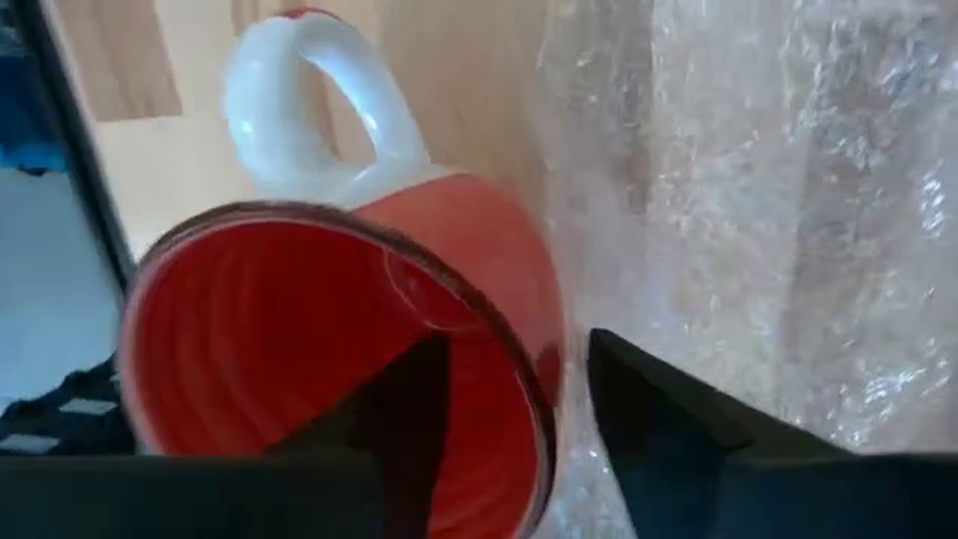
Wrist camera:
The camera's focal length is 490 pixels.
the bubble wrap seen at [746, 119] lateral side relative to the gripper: Right
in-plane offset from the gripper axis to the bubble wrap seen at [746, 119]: Right by 3 in, up by 2 in
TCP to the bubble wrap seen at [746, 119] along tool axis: 2 in
